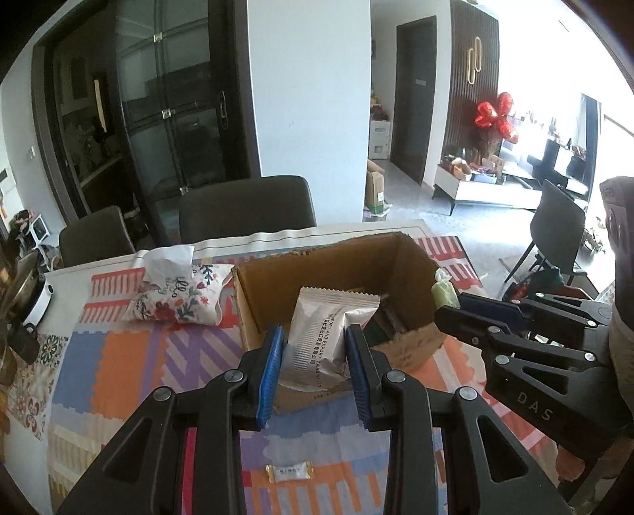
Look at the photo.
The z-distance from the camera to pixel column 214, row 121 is 42 inches.
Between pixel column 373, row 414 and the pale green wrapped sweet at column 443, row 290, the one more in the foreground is pixel column 373, row 414.
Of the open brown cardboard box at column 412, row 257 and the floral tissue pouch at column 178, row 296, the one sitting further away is the floral tissue pouch.
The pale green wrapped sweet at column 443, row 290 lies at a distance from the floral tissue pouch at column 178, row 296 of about 15 inches.
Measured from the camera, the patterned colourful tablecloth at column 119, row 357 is 13 inches away.
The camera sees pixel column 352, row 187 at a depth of 54 inches.
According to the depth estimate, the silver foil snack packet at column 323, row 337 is 4 inches from the camera.
